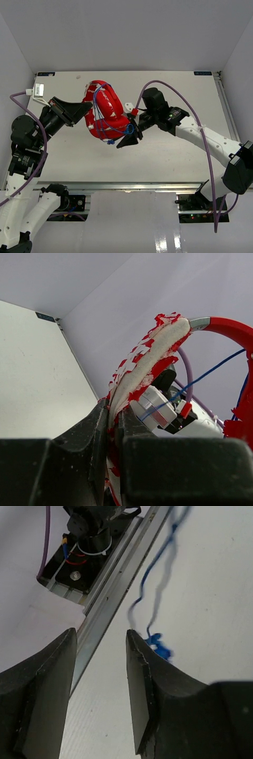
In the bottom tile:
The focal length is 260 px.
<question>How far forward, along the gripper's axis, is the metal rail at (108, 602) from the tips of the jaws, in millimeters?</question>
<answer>213 millimeters</answer>
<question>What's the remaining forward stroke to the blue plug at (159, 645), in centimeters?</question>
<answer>13.0 centimeters</answer>
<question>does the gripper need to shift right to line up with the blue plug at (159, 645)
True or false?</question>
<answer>True</answer>
